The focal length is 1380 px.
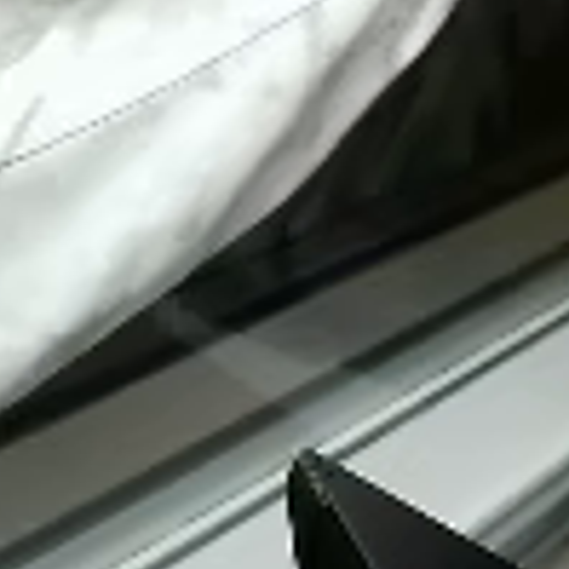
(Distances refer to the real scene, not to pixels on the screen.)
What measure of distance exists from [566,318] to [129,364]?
0.199 metres

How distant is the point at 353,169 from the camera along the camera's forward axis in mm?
441

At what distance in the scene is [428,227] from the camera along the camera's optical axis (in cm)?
47.0

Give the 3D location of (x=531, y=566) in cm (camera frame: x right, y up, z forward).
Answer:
(8.4, -9.6, 47.1)

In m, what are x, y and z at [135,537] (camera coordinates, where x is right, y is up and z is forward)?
(-0.041, -0.069, 0.376)

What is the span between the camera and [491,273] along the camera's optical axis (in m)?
0.489

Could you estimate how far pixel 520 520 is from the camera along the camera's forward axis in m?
0.475

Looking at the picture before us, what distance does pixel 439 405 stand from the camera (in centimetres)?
45.8

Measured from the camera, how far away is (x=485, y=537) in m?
0.468

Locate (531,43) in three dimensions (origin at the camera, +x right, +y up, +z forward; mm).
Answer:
(90, 88, 504)

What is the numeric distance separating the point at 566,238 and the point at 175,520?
0.691ft

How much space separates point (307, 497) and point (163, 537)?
23.0 centimetres

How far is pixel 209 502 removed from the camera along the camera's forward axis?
394 millimetres

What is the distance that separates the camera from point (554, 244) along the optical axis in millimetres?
517

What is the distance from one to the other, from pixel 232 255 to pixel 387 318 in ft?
0.230

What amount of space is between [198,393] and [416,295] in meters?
0.099

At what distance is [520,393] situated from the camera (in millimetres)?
490

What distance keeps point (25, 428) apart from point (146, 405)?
0.129 ft
